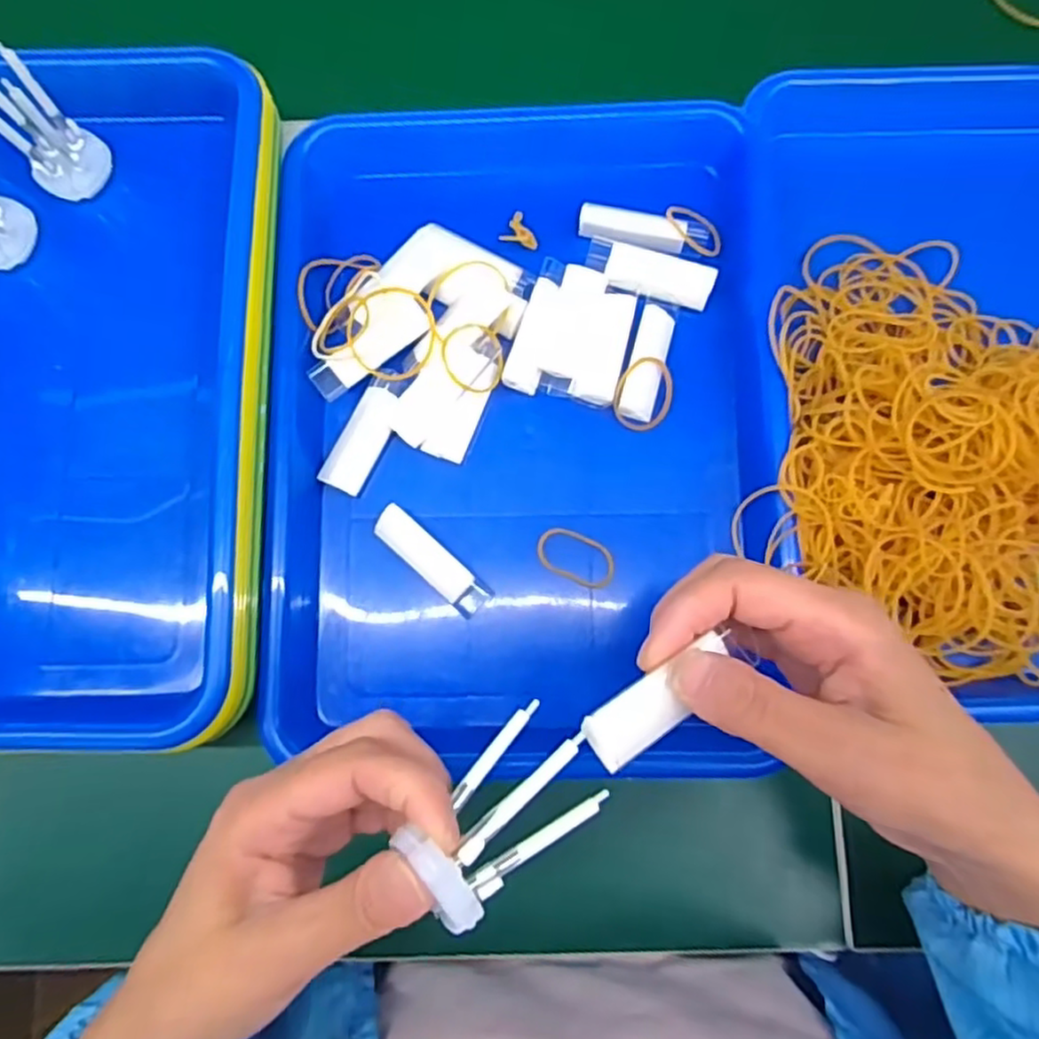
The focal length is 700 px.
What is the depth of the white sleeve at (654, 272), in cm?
35.9
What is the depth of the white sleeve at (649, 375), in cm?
35.5
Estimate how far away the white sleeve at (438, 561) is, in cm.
34.5
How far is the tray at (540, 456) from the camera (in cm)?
35.2
